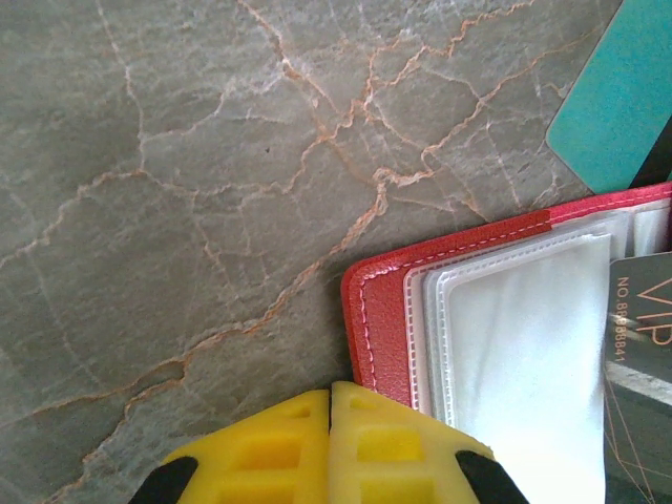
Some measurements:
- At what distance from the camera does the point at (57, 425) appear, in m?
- Roughly 0.073 m.
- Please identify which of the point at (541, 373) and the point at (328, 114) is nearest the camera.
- Going with the point at (328, 114).
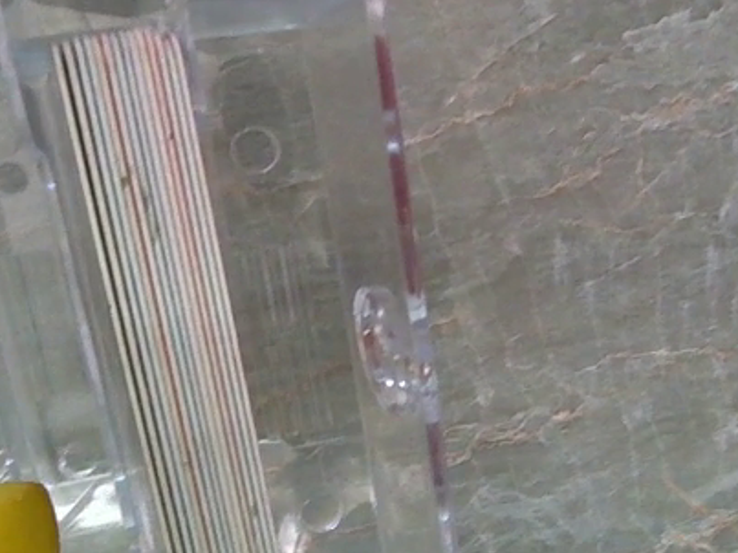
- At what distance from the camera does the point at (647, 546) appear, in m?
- Roughly 0.217 m.
